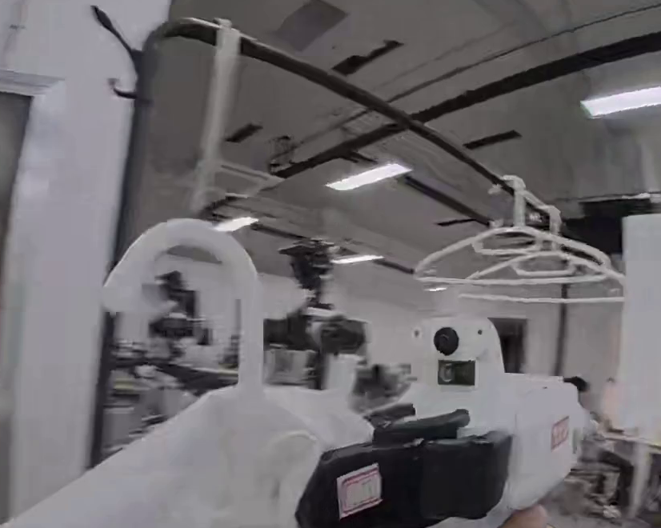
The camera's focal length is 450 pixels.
[INFO] the spot at pixel (163, 147) distance to camera (metres): 5.95
[INFO] the spot at pixel (479, 202) distance to camera (metres): 6.76
[INFO] the spot at pixel (467, 126) distance to camera (metres): 5.70
